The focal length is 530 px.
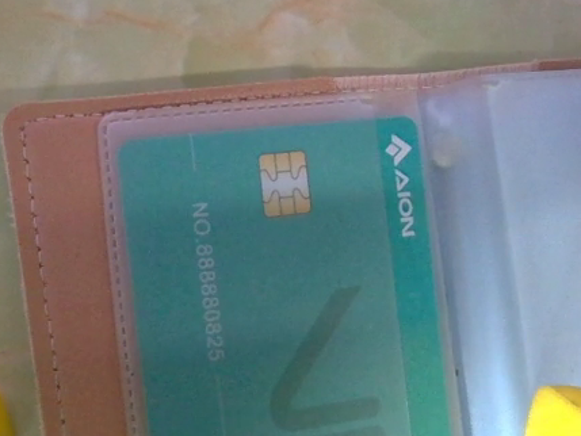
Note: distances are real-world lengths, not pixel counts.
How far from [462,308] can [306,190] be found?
3.8cm

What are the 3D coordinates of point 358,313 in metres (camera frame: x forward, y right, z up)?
(0.096, 0.012, -0.017)

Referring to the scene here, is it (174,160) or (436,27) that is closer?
(174,160)

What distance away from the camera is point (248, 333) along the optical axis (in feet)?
0.301

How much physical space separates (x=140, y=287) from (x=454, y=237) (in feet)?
0.192

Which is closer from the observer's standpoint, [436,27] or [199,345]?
[199,345]

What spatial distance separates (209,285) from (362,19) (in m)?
0.061

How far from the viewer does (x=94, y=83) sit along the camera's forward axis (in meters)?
0.095

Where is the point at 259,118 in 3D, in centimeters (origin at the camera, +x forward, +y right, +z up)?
(9.4, -0.6, 1.8)

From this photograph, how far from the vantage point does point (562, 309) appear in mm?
109

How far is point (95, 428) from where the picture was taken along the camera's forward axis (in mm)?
89

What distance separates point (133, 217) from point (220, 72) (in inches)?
1.30

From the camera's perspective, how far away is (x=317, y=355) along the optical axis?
0.095 metres

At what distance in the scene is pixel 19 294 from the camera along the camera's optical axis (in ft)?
0.299

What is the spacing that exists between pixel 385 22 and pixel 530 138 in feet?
0.122

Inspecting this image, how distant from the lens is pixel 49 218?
3.45 inches

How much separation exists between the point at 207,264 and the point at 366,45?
2.15 inches

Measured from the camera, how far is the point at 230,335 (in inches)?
3.59

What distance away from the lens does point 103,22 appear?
0.096m

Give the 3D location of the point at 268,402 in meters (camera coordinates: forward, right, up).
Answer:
(0.093, -0.004, -0.032)
